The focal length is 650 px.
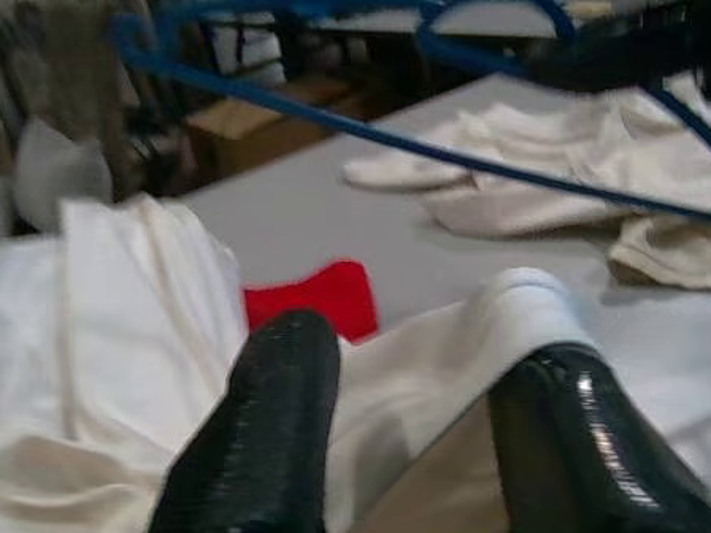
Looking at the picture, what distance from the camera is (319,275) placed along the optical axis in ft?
1.50

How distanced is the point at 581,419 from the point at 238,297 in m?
0.32

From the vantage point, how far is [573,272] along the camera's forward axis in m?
0.43

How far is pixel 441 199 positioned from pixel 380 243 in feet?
0.23

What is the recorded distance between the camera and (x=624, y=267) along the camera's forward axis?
42.1 cm

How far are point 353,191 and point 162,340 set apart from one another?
0.29 m

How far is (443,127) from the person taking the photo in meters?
0.65

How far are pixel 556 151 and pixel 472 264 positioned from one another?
0.18 meters

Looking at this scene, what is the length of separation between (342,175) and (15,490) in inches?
16.21

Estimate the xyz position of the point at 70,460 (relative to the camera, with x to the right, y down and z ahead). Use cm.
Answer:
(-11.8, 8.1, 26.5)

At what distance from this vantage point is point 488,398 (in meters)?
0.09

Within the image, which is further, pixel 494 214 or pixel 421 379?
pixel 494 214

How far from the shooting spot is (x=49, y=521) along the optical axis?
239 mm

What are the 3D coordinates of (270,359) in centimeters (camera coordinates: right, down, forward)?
(-1.0, 1.1, 7.9)

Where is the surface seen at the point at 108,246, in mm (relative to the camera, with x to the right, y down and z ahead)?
(-131, -10, 345)

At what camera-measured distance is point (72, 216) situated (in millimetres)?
362

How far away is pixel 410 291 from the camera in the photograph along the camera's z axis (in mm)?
438

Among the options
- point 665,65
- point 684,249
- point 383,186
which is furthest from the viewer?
point 383,186

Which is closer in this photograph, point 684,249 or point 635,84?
point 635,84

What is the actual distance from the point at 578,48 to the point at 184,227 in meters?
0.23

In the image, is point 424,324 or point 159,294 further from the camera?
point 159,294

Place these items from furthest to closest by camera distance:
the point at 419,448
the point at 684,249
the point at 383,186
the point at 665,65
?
the point at 383,186 > the point at 684,249 > the point at 665,65 > the point at 419,448

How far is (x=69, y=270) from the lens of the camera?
33.1 centimetres
